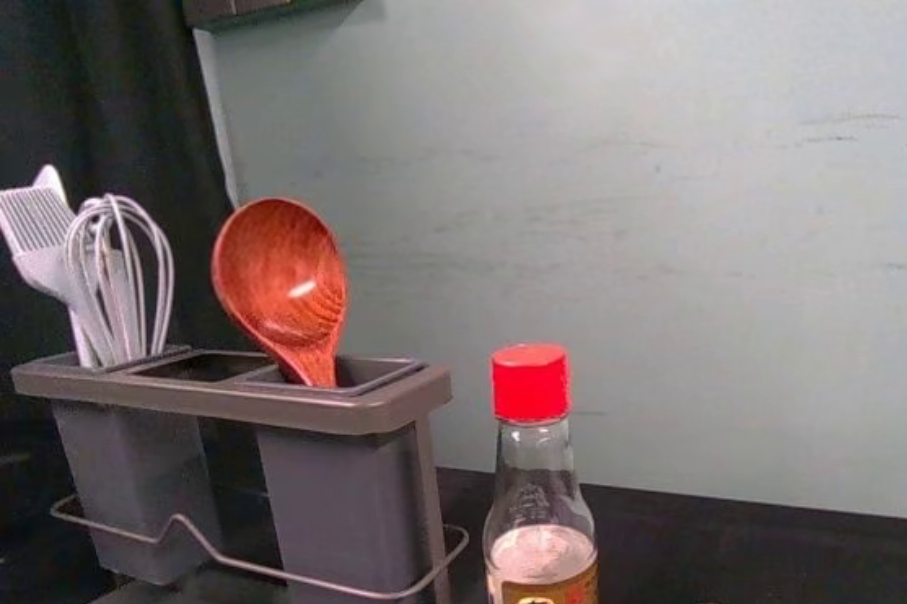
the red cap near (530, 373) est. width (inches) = 1.1
